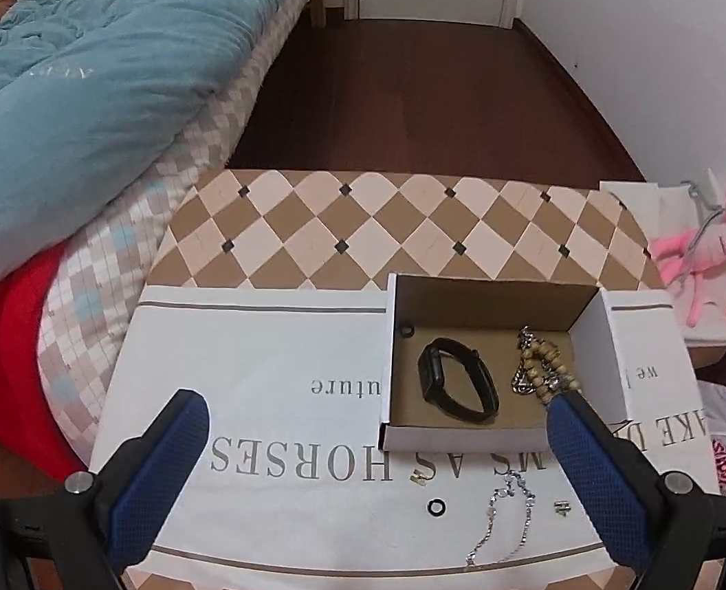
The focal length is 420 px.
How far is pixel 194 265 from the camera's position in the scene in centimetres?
41.5

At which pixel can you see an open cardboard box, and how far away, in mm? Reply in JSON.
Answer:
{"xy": [603, 348], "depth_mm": 299}

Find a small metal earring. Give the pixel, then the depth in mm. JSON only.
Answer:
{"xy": [563, 507], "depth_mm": 278}

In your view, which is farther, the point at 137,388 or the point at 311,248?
the point at 311,248

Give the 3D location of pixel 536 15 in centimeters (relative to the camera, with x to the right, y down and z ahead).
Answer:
(86.7, -139.0, 164.4)

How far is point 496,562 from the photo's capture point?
0.847 ft

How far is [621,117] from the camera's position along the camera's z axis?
45.09 inches

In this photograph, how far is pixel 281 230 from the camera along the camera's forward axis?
1.444 feet

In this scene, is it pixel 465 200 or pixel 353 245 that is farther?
pixel 465 200

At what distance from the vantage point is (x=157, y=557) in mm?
255

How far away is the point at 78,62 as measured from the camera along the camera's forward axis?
1.198 ft

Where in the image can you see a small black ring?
(407,332)

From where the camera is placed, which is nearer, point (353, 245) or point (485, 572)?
point (485, 572)

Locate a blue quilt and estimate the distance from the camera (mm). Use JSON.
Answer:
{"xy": [49, 100], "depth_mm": 329}

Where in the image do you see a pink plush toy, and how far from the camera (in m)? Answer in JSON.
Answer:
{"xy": [716, 245], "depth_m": 0.655}

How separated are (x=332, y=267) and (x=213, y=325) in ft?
0.422

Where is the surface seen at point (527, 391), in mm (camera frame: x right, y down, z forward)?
(139, 83, 334)

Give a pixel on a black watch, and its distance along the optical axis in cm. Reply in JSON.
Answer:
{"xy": [458, 379], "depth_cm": 34.4}

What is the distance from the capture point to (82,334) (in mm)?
345

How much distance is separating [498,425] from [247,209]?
0.344 meters

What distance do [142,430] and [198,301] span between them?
13.7 centimetres

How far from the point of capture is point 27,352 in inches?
12.12

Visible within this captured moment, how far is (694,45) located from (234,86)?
3.697ft
